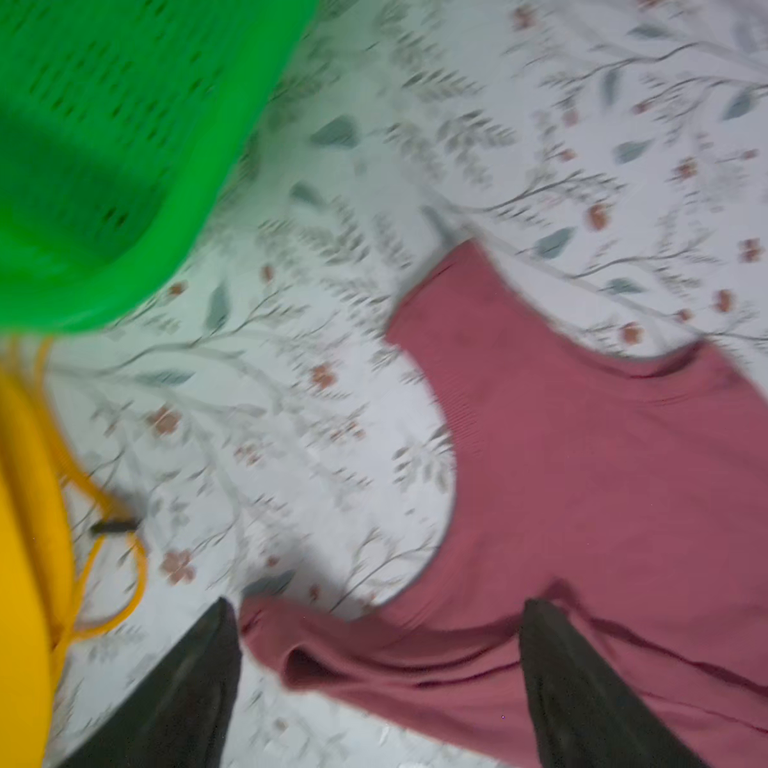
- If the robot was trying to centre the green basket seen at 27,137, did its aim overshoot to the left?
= no
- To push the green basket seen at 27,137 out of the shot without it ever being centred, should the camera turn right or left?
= right
